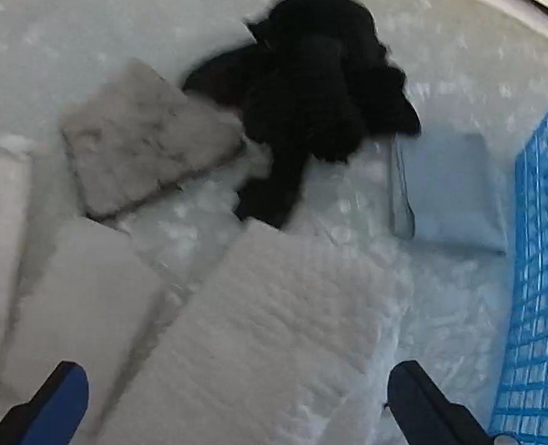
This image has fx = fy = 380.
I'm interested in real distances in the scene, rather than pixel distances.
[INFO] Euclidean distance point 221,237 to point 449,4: 315 mm
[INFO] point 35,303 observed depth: 160 mm
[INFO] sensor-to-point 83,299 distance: 162 mm
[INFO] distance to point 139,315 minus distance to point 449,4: -134 mm
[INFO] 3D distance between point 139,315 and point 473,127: 238 mm
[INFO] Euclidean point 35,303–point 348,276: 149 mm
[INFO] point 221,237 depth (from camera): 191 mm
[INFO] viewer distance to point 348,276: 137 mm
